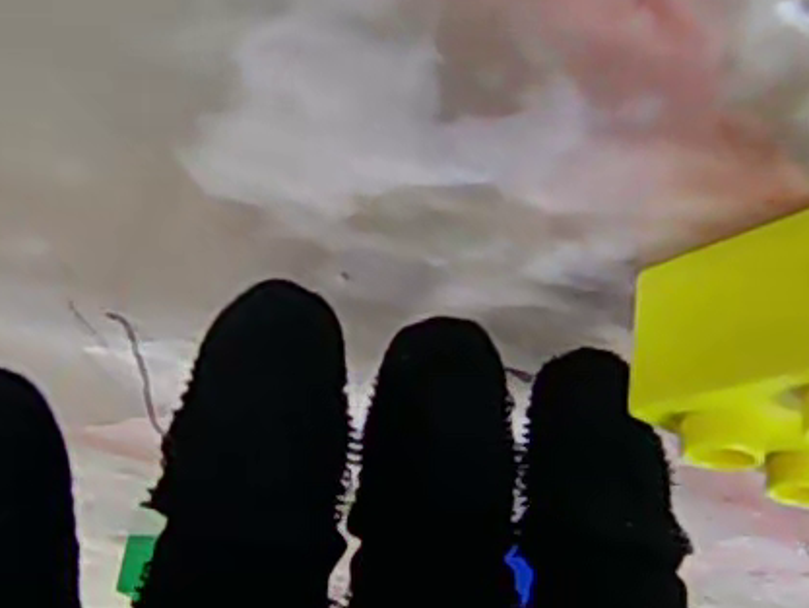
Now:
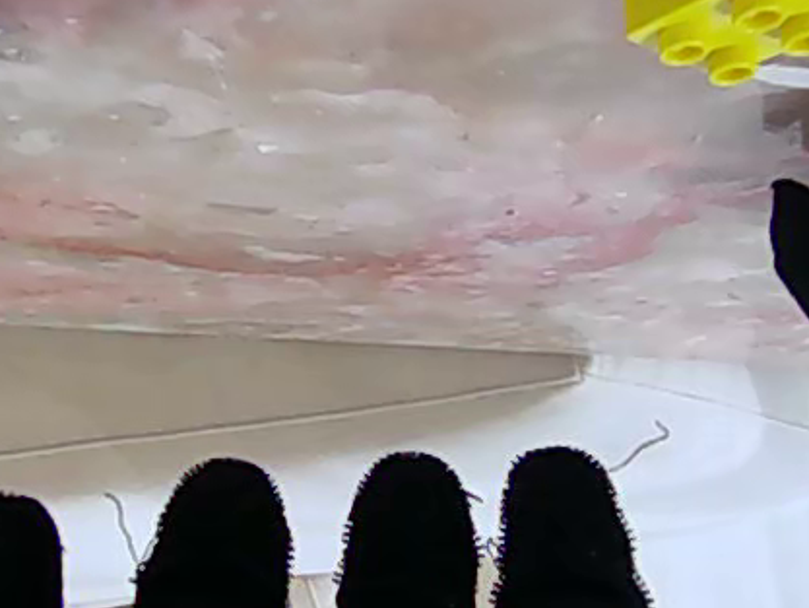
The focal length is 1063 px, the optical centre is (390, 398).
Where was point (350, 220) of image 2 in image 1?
out of view
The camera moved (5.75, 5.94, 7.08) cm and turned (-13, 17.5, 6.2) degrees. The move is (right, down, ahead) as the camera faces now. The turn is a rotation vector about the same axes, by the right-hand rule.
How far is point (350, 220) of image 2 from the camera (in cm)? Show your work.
Same point in image 1: out of view, so can't triangulate
Estimated depth ≈ 36.9 cm
